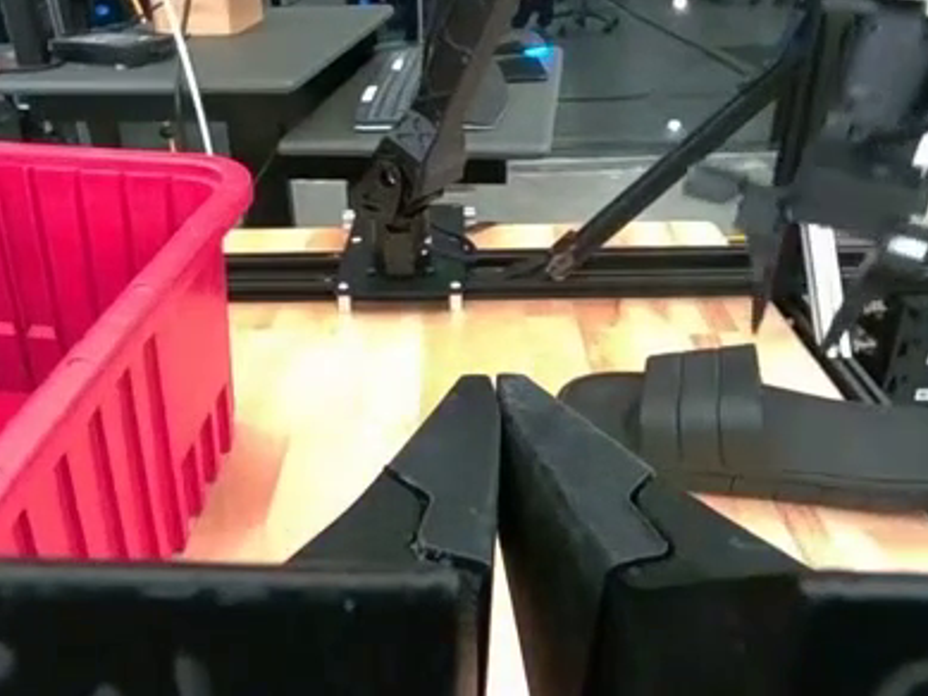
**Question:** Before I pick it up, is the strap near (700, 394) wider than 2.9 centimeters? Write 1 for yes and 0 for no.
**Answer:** 1

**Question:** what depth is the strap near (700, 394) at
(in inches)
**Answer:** 19.9 inches

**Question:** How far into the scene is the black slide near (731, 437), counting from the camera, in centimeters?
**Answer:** 48.7 centimeters

